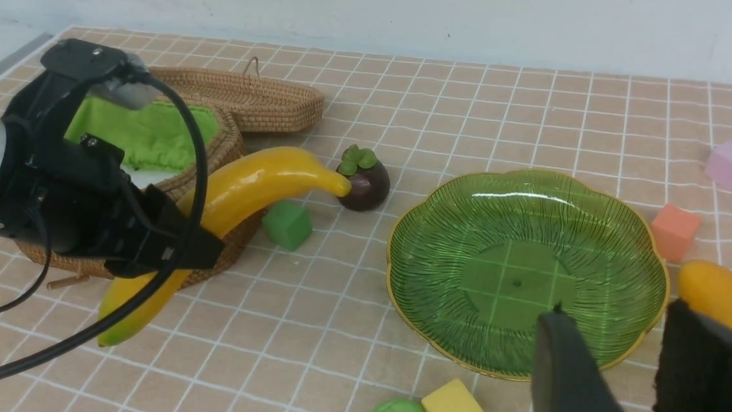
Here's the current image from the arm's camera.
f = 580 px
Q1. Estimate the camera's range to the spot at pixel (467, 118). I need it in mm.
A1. Looks like 758 millimetres.

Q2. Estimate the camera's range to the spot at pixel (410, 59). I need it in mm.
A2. Looks like 886 millimetres.

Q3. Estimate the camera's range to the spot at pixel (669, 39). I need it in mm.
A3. Looks like 735 millimetres.

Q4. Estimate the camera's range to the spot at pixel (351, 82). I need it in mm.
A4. Looks like 859 millimetres.

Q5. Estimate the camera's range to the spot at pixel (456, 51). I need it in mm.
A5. Looks like 865 millimetres.

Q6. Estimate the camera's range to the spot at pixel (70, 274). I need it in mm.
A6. Looks like 642 millimetres.

